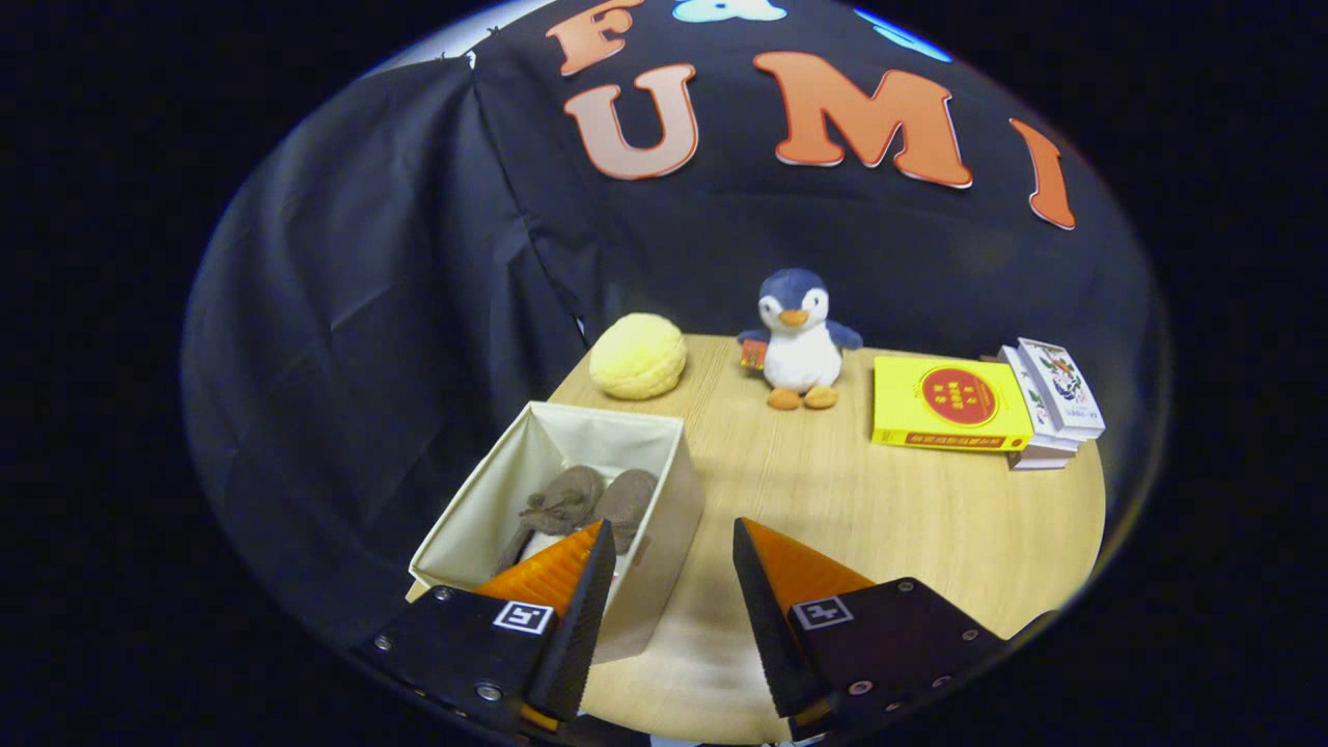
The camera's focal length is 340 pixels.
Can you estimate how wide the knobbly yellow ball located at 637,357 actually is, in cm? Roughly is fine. Around 16 cm
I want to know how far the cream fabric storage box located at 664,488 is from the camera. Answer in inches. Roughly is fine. Around 10 in
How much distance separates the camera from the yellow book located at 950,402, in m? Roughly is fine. Around 0.38 m
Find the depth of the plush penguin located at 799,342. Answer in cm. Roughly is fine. Around 47 cm
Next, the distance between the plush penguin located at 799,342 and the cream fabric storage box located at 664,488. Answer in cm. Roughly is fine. Around 32 cm
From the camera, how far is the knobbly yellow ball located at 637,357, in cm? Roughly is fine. Around 53 cm
